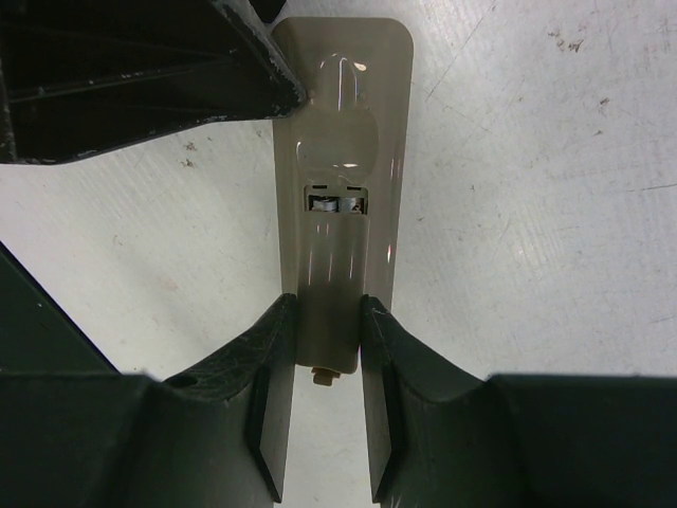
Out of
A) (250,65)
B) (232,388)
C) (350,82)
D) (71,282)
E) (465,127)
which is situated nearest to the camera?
(232,388)

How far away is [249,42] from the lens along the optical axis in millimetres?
98

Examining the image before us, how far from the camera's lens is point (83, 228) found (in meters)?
0.198

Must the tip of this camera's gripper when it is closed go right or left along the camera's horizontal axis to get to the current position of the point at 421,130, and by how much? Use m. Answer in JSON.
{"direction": "right", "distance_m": 0.036}

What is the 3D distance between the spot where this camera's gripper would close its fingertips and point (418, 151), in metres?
0.071

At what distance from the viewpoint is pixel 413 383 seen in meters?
0.071

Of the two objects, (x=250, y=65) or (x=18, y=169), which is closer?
(x=250, y=65)

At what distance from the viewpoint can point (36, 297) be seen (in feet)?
0.731

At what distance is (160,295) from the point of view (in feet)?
0.701

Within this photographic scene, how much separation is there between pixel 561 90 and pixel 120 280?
0.705 ft

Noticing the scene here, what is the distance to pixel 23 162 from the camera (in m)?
0.091

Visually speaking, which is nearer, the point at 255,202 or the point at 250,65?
the point at 250,65

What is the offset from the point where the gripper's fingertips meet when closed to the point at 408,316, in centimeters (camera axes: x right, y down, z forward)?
(3.8, 1.3, 5.5)

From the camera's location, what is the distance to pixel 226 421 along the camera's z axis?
0.051m

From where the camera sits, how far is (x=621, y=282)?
0.184m

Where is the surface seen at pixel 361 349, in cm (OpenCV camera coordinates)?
(0.9, 3.3, 14.3)

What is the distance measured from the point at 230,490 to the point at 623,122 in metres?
0.174

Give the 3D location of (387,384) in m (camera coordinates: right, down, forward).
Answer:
(0.009, 0.024, 0.075)

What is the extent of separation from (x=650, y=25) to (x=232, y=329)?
21.4 centimetres

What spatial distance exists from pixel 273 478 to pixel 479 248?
0.132 m

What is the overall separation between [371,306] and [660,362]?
17.1 centimetres

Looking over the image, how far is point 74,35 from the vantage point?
0.081m

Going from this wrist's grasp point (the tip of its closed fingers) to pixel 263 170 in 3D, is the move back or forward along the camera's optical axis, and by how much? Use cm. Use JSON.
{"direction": "forward", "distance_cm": 2.6}

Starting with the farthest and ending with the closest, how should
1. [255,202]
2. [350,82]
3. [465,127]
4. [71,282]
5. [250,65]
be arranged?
[71,282] → [255,202] → [465,127] → [350,82] → [250,65]

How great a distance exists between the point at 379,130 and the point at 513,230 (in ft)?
0.255

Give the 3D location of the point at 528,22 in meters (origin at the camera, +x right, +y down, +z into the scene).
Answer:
(0.066, -0.079, 0.141)
